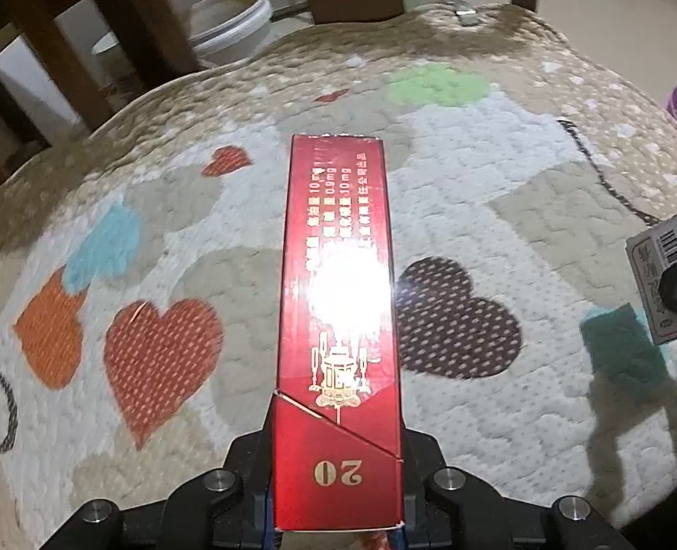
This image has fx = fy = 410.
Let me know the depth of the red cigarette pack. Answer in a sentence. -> The red cigarette pack sits about 76 mm away.
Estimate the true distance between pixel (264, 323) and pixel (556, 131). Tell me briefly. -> Around 248 mm, point to point.
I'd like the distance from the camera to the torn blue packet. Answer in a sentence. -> The camera can't see the torn blue packet from here.
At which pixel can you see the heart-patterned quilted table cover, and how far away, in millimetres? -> (178, 224), 288 mm
